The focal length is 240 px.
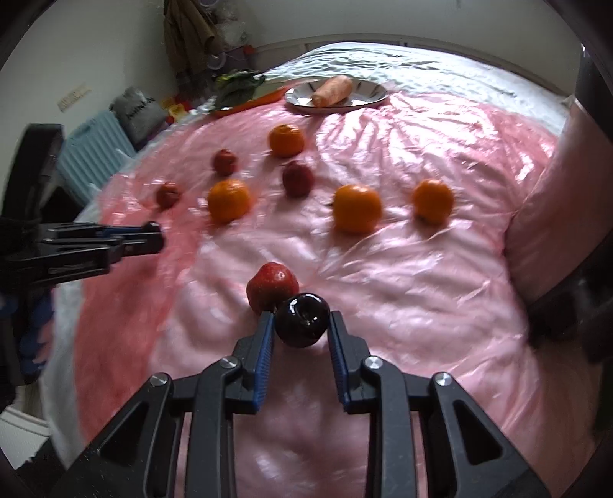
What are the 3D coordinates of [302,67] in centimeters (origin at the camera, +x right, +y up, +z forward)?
(0.6, 58.3, 55.3)

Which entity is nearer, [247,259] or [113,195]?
[247,259]

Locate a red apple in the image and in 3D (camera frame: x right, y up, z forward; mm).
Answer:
[271,285], at (-16, -16, 127)

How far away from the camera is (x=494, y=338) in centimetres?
10.7

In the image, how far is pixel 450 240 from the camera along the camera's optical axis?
0.515 ft

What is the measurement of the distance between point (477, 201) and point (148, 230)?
311 millimetres

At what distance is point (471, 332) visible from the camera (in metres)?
0.113

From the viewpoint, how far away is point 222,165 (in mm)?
254

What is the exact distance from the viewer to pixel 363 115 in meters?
0.285

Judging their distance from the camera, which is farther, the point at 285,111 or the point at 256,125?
the point at 285,111

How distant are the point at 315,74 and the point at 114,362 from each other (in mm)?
674

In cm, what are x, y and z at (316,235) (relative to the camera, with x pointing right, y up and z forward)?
(1.2, 1.6, 17.6)

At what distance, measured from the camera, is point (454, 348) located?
109 mm

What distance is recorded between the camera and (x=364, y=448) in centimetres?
8.5

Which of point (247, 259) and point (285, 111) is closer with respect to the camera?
point (247, 259)

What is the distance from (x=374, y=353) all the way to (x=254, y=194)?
0.598 feet

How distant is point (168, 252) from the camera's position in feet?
0.648
